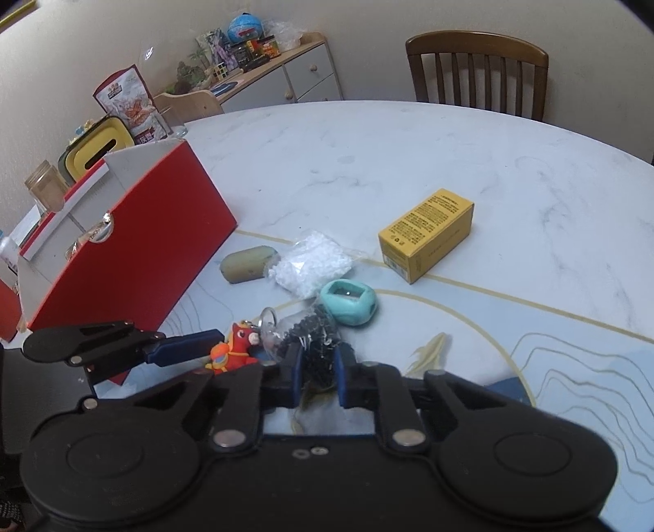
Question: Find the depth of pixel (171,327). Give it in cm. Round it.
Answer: 25 cm from the camera.

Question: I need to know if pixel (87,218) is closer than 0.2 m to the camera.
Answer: No.

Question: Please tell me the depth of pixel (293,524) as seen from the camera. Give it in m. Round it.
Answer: It's about 0.04 m away.

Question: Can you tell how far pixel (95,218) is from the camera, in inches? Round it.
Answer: 15 in.

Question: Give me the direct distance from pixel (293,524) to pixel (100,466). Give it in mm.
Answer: 36 mm

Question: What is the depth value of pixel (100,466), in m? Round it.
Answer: I'd say 0.04 m.

